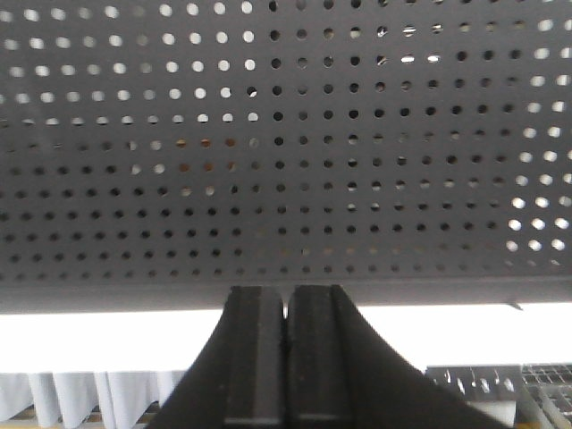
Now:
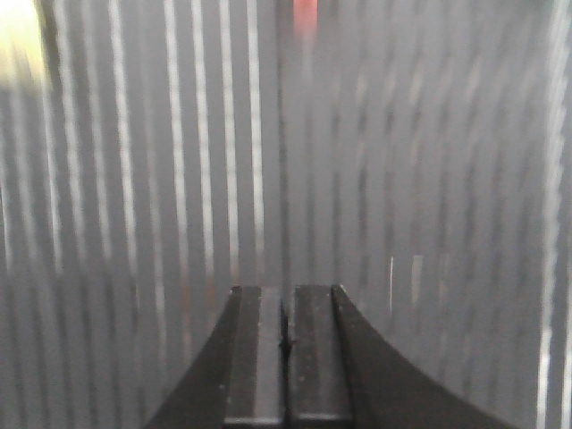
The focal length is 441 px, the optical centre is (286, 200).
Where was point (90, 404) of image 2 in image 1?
[100, 228]
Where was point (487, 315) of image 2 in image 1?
[474, 141]
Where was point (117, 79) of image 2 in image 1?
out of view
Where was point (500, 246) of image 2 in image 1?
[494, 71]
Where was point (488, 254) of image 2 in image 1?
[481, 80]
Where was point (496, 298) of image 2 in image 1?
[484, 125]
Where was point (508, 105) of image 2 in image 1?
out of view
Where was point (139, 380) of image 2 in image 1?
[145, 206]
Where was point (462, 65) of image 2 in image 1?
out of view
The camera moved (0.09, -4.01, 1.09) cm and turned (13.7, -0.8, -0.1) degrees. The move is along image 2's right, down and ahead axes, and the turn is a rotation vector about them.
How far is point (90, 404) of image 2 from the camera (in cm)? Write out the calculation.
In image 1: (100, 228)
Lens distortion: small
Without the rotation = (100, 228) rotated by (-13.7, 0.8, 0.1) degrees = (99, 337)
Shift in y = 337 − 404 = -67 px
Pixels from centre = 337 − 200 = 137 px
Depth = (focal length × move down − pixels from centre × move ahead) / shift = (441 × (-4.01) − 137 × 1.09) / (-67) = (-1768.41 − 149.33) / (-67) = -1917.74 / (-67) = 28.6 cm
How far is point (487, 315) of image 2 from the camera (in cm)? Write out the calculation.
In image 1: (474, 141)
Lens distortion: small
Without the rotation = (474, 141) rotated by (-13.7, 0.8, 0.1) degrees = (481, 247)
Shift in y = 247 − 315 = -68 px
Pixels from centre = 247 − 200 = 47 px
Depth = (focal length × move down − pixels from centre × move ahead) / shift = (441 × (-4.01) − 47 × 1.09) / (-68) = (-1768.41 − 51.23) / (-68) = -1819.64 / (-68) = 26.8 cm
